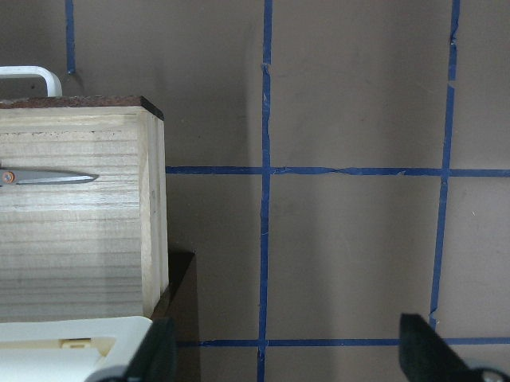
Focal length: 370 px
wrist frame vert delta from the gripper's centerline to the handle (millimetres): 149 up
the handle left-right offset from the jaws (millimetres): 236 to the left
the handle forward separation from the jaw tips along the tool axis (millimetres): 184
